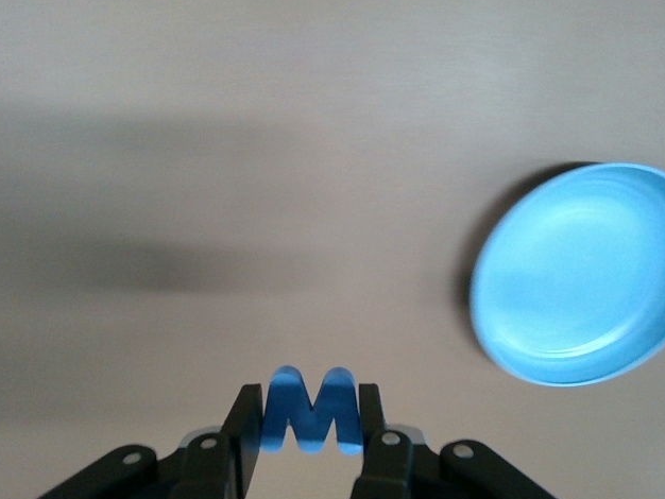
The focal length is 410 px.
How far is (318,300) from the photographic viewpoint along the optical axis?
0.347 m

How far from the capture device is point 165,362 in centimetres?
35.7

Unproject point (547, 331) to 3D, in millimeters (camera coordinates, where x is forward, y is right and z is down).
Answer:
(362, 192, 74)

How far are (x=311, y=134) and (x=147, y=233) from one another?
0.148 meters

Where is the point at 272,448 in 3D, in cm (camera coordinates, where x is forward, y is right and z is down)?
(14.1, -2.1, 6.9)

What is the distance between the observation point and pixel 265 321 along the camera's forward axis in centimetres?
35.0

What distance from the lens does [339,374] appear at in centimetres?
14.2

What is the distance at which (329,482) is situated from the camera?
415 mm

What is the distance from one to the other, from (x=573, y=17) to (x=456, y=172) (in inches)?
5.20

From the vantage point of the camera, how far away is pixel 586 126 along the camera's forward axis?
0.313 m

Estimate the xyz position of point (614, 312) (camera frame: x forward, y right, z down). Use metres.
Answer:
(0.361, 0.253, 0.057)

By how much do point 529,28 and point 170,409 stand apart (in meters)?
0.426

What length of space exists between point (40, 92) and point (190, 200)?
120 millimetres

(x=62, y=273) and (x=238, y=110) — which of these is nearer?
(x=238, y=110)

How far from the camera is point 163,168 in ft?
0.998

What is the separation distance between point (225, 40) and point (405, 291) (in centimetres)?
23.3

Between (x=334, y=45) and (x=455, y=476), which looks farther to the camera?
(x=334, y=45)

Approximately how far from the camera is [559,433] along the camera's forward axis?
412 mm

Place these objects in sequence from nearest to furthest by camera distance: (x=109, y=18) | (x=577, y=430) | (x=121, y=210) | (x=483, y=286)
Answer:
(x=109, y=18), (x=121, y=210), (x=483, y=286), (x=577, y=430)

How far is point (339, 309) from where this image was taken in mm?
350

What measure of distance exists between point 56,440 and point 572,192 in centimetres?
49.8

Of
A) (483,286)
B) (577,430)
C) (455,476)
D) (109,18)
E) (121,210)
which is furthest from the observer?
(577,430)

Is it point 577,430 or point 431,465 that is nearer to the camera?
point 431,465
